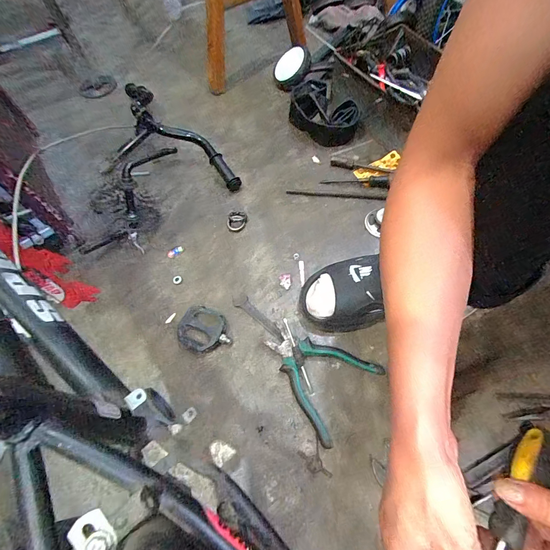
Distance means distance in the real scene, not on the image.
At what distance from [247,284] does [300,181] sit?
10.75 inches

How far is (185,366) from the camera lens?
505 millimetres

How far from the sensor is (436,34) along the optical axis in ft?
2.419

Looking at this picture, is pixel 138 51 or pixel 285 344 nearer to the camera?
pixel 285 344

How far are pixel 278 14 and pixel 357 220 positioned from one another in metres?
0.863

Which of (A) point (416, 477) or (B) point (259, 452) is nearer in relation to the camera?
(A) point (416, 477)

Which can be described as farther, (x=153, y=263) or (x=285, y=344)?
(x=153, y=263)

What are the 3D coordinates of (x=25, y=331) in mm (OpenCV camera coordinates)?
(-244, 55, 301)

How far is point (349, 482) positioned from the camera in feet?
1.362

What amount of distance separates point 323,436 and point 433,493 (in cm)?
24.1

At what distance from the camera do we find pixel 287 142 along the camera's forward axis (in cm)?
74.7

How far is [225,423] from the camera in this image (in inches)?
18.29

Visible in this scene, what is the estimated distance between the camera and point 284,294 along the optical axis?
556 mm

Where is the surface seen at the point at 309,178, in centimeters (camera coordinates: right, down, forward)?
(7.7, -21.6, 68.8)

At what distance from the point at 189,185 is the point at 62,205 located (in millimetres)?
267

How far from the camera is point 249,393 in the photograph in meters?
0.483

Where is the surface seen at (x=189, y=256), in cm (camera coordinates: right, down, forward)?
(-16.8, -3.7, 60.4)

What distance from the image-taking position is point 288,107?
2.615ft

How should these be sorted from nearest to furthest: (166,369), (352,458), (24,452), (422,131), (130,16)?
(24,452)
(422,131)
(352,458)
(166,369)
(130,16)

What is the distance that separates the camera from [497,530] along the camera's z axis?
0.240 metres

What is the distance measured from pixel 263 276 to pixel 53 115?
0.729m

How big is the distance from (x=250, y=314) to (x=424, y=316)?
326mm

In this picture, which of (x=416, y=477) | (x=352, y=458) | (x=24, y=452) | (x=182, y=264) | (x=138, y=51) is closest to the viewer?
(x=24, y=452)
